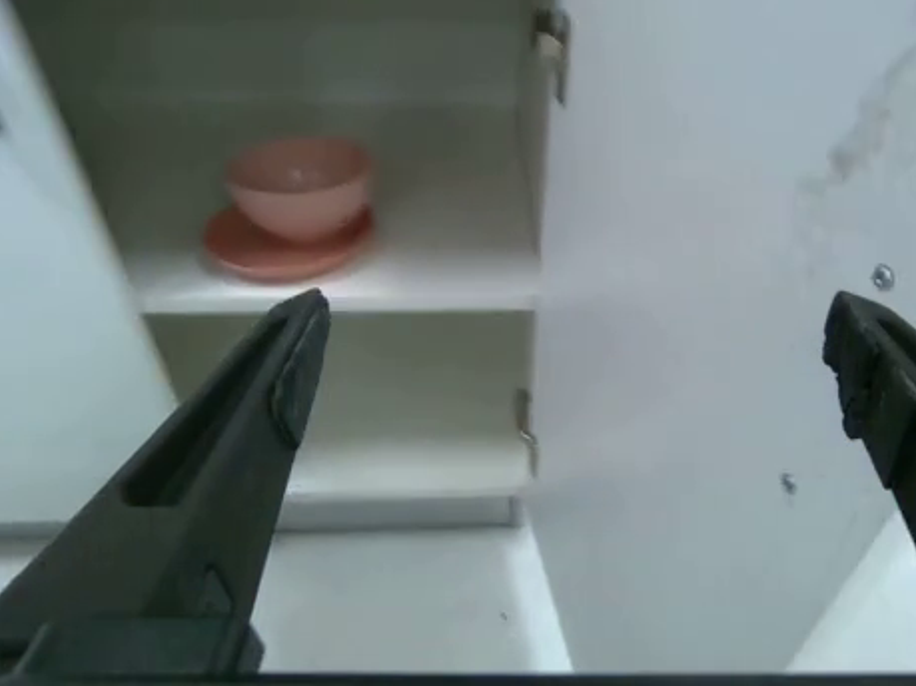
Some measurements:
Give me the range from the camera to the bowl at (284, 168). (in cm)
around 66.0 cm
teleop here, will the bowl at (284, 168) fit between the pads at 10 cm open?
no
